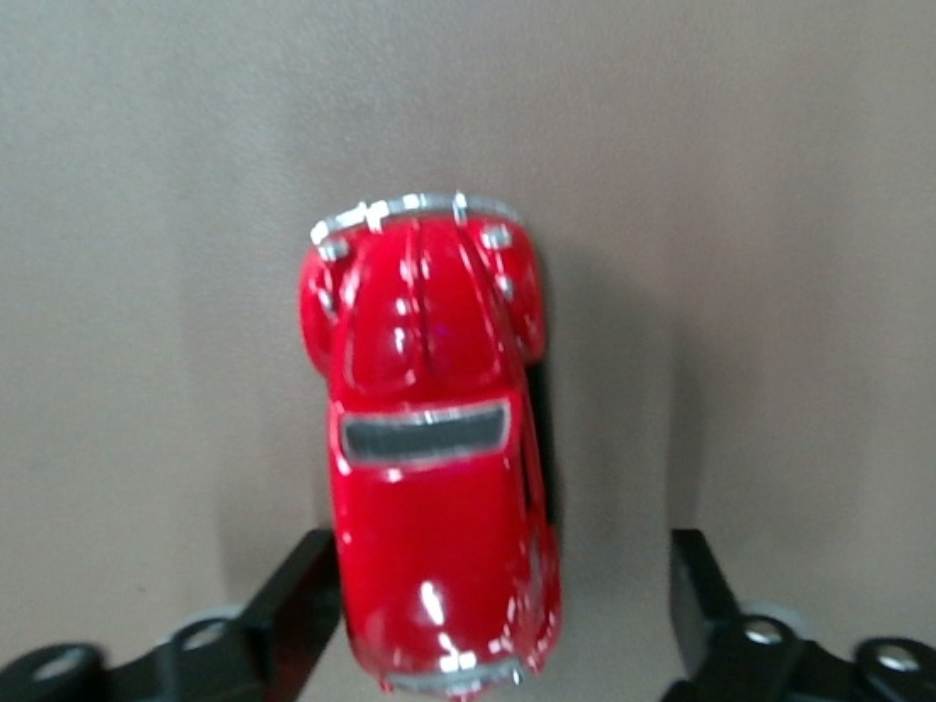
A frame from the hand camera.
How far do I need to slide sideways to line up with the toy at column 433, row 467 in metres? Use a full sentence.
Answer: The side offset from the fingertips to the toy at column 433, row 467 works out to 0.010 meters left.
Gripper-frame vertical error to the toy at column 433, row 467 in metres? Use a full sentence.
Answer: The TCP, moving up or down in the tool frame to center on the toy at column 433, row 467, needs to go 0.037 meters up.
camera to the toy at column 433, row 467 distance pls
Measure in metres. Use a full sentence.
Answer: The toy at column 433, row 467 lies at roughly 0.118 meters from the camera.
